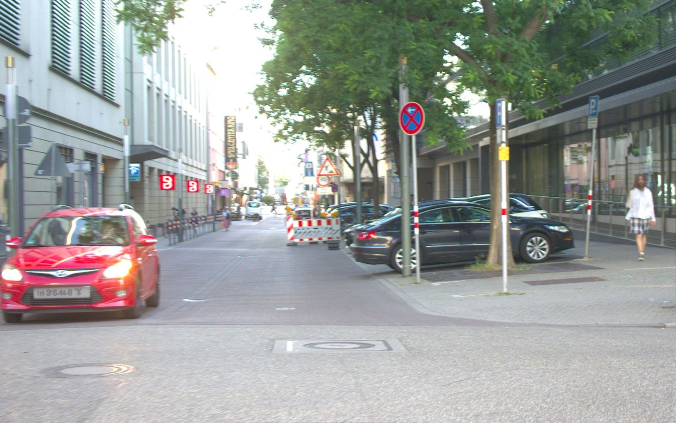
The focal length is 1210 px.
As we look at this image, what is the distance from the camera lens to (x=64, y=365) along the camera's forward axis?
10615mm

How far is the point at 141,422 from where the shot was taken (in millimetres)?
7970

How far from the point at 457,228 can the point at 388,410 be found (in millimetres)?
13355

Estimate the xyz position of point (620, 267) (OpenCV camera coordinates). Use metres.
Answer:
(5.21, 1.10, 22.04)

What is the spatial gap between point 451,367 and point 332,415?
2302 mm

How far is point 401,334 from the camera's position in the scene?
13143mm

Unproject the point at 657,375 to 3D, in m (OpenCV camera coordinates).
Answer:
(2.58, 1.34, 9.67)

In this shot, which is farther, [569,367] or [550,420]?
[569,367]

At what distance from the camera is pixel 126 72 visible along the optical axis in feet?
164

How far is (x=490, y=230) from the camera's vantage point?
2512 cm

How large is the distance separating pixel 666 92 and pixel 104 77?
23.3m

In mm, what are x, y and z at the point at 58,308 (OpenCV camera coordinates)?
(-3440, 1245, 14954)

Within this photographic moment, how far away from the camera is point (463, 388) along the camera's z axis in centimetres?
913

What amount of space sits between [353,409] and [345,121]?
31379mm

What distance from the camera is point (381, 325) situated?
46.7 feet

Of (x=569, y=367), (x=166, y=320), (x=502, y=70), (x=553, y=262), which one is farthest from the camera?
(x=553, y=262)

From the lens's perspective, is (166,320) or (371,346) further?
(166,320)

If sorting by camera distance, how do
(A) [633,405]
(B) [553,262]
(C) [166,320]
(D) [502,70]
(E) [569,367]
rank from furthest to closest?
1. (B) [553,262]
2. (D) [502,70]
3. (C) [166,320]
4. (E) [569,367]
5. (A) [633,405]

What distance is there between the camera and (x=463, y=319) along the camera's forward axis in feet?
50.1

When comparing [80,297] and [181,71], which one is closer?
[80,297]

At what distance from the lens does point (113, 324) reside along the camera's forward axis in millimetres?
14685

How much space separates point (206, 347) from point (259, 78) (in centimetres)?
4915

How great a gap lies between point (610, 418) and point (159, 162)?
53560 millimetres
